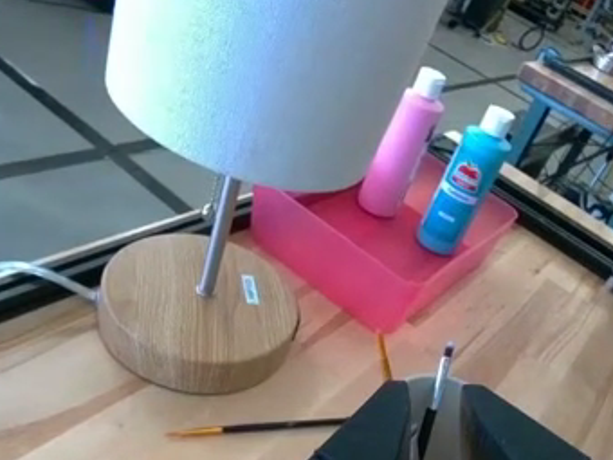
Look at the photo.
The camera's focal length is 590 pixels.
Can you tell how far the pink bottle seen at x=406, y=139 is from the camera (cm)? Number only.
61.9
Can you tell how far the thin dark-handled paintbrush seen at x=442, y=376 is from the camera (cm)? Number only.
32.8
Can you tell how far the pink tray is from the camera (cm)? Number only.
48.9
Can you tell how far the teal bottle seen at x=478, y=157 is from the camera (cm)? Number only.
59.0
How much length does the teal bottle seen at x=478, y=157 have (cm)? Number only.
16.2
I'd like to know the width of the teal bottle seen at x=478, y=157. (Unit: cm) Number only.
4.5
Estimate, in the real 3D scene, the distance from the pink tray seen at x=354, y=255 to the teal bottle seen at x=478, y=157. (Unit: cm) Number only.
19.2
